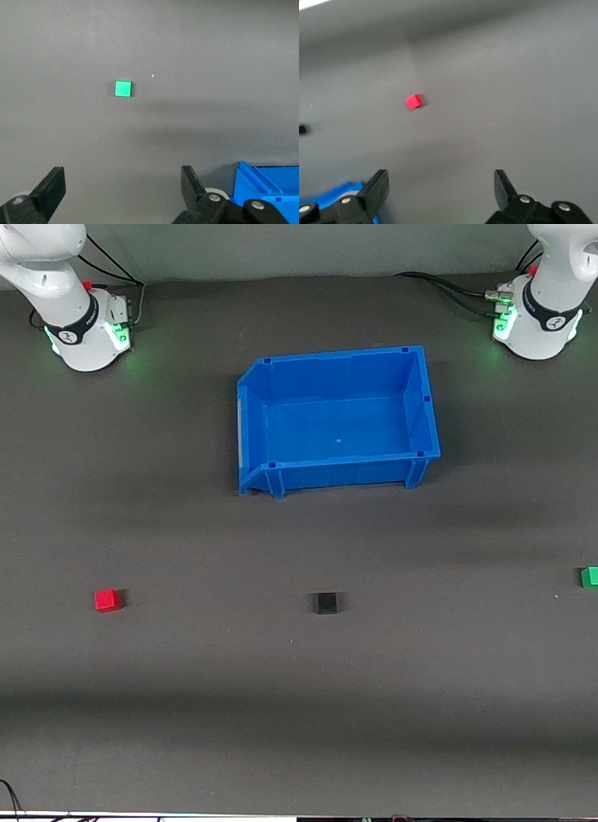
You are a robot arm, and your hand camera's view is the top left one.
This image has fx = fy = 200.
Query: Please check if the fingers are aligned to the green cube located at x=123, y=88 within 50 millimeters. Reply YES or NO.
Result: NO
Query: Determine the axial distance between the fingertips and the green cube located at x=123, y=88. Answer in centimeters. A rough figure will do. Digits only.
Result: 33
